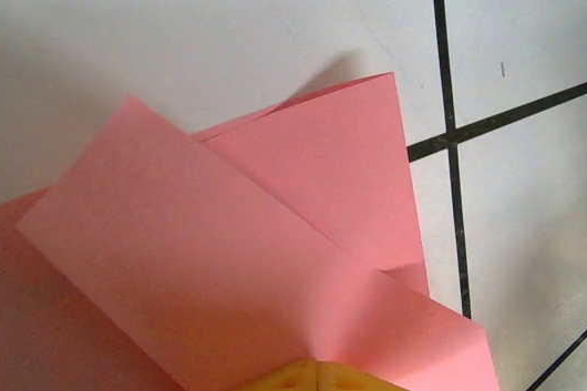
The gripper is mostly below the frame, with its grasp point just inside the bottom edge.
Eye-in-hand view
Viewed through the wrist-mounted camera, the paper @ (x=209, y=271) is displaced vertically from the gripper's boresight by 0.03 meters up.
